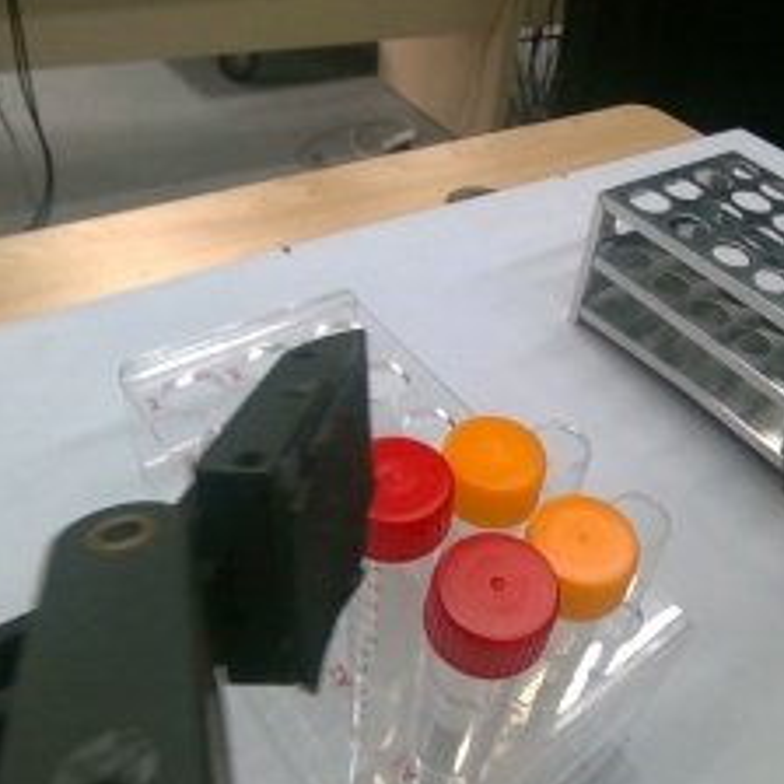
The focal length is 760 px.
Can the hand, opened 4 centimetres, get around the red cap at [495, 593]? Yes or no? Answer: Yes.
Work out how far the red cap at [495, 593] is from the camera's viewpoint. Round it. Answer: 12 centimetres.
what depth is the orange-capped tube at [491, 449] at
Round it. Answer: 15 centimetres.
